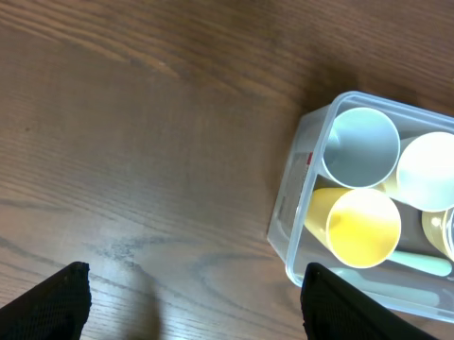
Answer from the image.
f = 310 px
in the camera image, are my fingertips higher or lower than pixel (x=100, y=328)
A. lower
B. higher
B. higher
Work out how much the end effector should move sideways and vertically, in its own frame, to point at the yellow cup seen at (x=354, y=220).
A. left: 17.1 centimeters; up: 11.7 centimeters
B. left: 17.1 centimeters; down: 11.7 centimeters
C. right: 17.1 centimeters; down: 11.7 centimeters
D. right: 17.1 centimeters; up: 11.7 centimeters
C. right: 17.1 centimeters; down: 11.7 centimeters
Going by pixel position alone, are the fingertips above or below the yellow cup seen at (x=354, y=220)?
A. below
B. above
A. below
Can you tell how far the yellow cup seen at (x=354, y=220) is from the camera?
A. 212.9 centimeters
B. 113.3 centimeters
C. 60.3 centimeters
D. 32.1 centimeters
D. 32.1 centimeters
